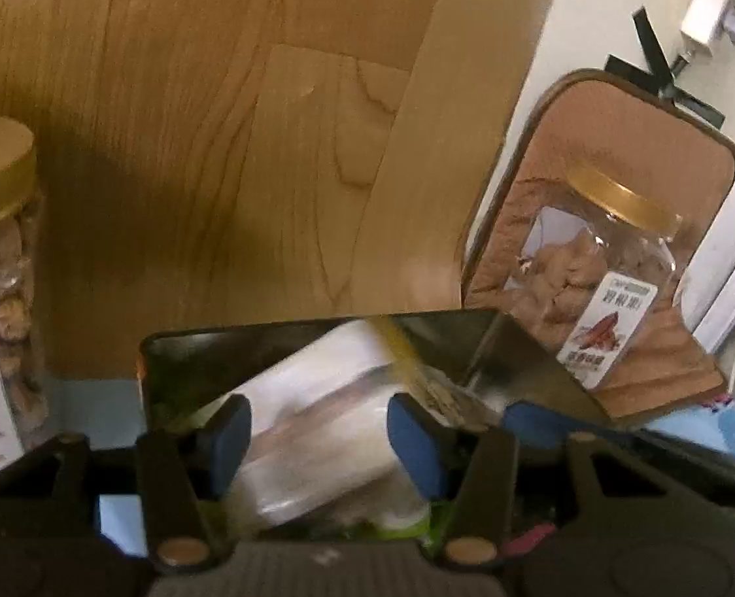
The distance between the lens and the black bin at pixel x=184, y=353 is 18.8 cm.
The distance between the lens and point x=442, y=88 is 28.1 cm.
The distance between the lens and the wooden panel at pixel x=184, y=71 is 21.9 cm.
